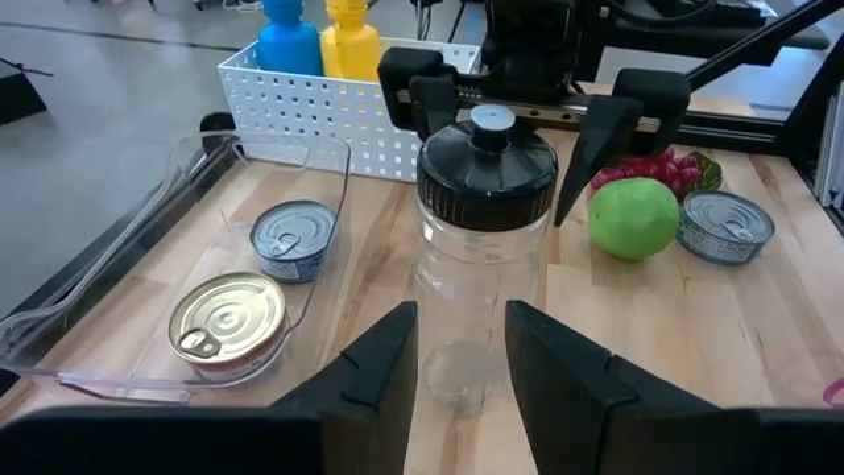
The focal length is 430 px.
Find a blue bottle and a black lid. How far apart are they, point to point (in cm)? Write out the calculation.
Blue bottle: pixel (288, 37), depth ≈ 50.9 cm
Black lid: pixel (488, 162), depth ≈ 19.3 cm
Offset across the image ≈ 28.5 cm
Depth offset = 50.9 - 19.3 = 31.6 cm
Total distance = √(offset across the image² + depth offset²) = √(28.5² + 31.6²) = 42.6 cm
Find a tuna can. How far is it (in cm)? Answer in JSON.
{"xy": [725, 231], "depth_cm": 42.5}
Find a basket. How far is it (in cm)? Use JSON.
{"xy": [282, 103], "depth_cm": 49.3}
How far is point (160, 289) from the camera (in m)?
0.402
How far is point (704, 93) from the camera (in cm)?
70.5
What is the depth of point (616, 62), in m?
0.889
